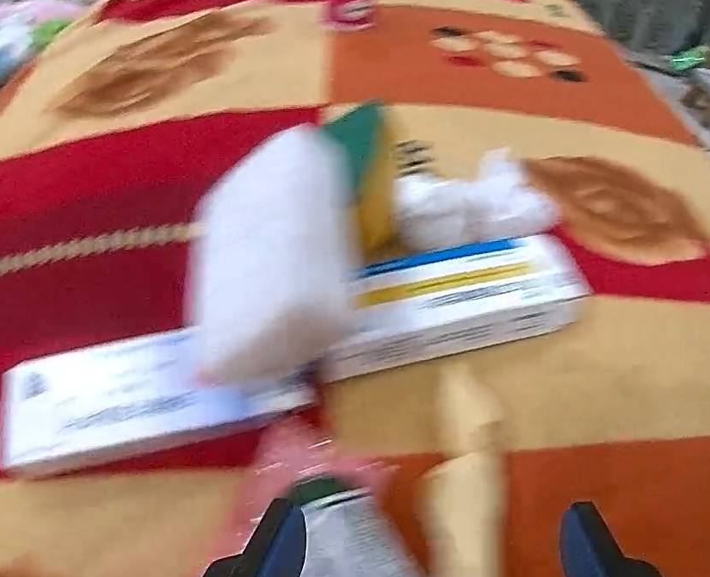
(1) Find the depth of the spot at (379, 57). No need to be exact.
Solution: Approximately 43 cm.
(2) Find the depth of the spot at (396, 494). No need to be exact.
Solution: Approximately 18 cm.
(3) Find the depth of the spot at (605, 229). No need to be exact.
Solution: Approximately 29 cm.
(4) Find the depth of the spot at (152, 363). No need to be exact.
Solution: Approximately 19 cm.
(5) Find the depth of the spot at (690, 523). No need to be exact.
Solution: Approximately 17 cm.
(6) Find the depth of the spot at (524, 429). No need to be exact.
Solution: Approximately 20 cm.
